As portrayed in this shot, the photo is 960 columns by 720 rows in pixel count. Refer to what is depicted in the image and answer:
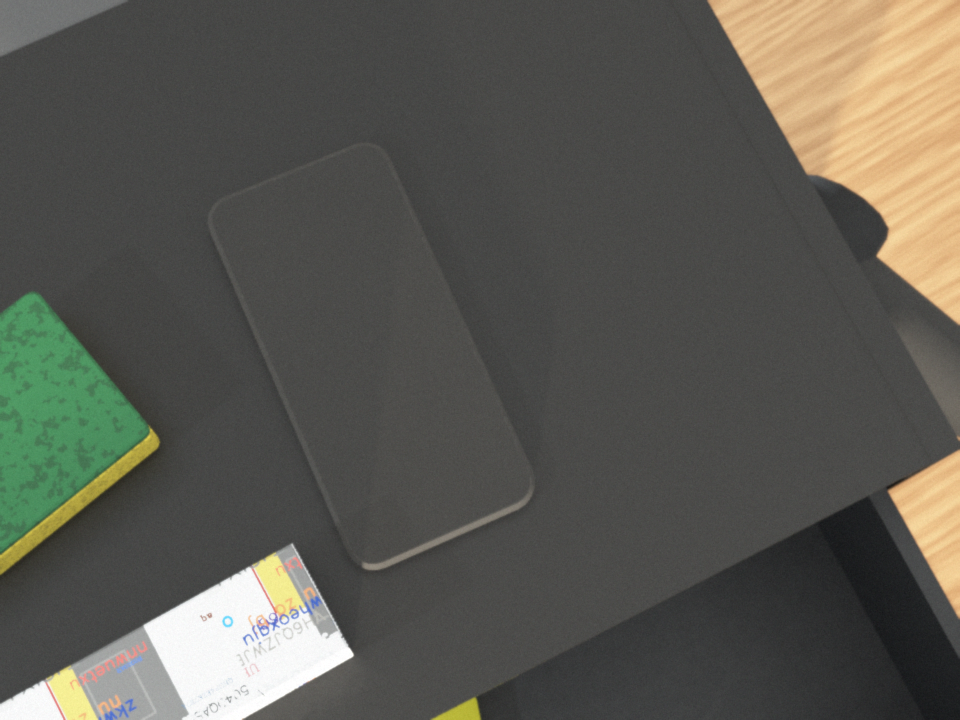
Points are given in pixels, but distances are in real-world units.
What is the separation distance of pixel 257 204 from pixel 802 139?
81.7cm

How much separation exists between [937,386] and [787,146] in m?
0.24

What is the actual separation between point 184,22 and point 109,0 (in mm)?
1427

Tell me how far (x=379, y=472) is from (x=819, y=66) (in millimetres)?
878

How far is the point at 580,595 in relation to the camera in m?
0.64

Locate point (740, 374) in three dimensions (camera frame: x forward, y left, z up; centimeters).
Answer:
(65.7, -10.1, -0.6)

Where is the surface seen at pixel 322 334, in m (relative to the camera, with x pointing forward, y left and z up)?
(0.646, 0.060, 0.010)

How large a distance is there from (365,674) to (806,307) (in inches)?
8.77

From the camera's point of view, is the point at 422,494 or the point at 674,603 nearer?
the point at 422,494

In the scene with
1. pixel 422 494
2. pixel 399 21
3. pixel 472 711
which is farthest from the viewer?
pixel 472 711

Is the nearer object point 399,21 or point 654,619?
point 399,21

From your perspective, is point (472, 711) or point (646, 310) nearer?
point (646, 310)

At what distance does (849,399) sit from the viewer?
65.6 cm

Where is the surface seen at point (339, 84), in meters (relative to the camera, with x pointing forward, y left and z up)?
(0.679, 0.057, 0.111)

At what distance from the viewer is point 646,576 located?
0.64m

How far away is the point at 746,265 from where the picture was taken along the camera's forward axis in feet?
2.19

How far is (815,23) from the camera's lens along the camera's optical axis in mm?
1410

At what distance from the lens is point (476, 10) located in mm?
688

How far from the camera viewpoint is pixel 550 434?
2.128ft

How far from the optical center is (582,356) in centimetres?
65.6

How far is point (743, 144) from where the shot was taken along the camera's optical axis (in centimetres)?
67.9

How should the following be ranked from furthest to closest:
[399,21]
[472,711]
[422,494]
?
[472,711], [399,21], [422,494]

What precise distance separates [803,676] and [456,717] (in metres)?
0.16
